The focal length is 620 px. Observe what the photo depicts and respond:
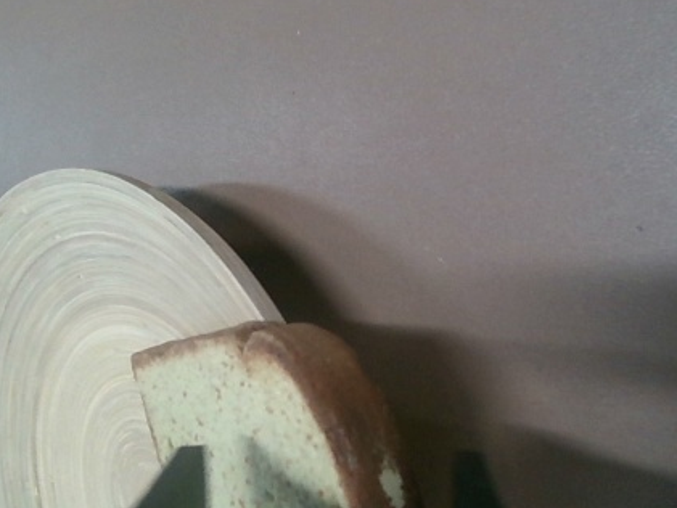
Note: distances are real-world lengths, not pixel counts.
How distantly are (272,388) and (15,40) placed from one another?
1.035 feet

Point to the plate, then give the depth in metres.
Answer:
(50, 349), 0.329 metres

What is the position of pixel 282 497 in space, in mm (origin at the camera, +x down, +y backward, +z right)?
(63, -162, -14)

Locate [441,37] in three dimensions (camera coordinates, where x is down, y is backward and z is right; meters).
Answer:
(-0.069, -0.196, 0.033)

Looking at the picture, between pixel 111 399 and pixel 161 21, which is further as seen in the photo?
pixel 111 399

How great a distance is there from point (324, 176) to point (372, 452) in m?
0.12

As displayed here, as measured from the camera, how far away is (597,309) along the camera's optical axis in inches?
6.71

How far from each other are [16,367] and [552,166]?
30.0 cm

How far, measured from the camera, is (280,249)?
246 mm

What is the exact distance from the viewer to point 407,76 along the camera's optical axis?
20.5cm

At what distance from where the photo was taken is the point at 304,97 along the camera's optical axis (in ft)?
0.77

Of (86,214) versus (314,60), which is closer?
(314,60)

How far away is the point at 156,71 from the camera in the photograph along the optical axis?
289mm

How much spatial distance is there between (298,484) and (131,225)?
144 mm

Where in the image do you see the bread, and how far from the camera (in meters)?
(291,494), 0.157 meters

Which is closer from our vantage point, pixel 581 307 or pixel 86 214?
pixel 581 307

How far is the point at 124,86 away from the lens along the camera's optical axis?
12.04 inches

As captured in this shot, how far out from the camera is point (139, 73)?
29.8 centimetres

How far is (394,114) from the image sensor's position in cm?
20.9
